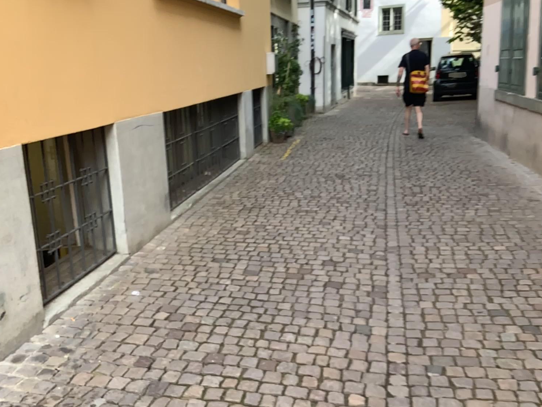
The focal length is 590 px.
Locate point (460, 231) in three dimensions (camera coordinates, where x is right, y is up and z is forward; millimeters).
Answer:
(1581, -235, 4955)

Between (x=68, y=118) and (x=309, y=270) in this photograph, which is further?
(x=309, y=270)

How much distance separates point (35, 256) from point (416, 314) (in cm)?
220

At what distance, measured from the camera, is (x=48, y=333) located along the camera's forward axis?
320 cm

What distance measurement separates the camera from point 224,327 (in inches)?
130

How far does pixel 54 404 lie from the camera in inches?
100

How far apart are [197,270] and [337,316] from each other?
118cm

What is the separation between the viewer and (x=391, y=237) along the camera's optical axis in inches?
193

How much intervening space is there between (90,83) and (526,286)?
122 inches

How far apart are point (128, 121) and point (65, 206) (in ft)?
3.29

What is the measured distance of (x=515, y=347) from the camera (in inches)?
119

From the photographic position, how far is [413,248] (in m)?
4.62

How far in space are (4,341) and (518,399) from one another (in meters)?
2.45

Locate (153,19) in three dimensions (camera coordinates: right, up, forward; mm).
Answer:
(-981, 1524, 4889)

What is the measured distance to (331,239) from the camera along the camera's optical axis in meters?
4.88

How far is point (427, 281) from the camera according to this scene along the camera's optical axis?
3950 mm

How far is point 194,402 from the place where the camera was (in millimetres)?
2589

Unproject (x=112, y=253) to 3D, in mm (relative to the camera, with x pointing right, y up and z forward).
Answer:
(-1202, -379, 4413)

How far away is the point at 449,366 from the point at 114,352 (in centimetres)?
168
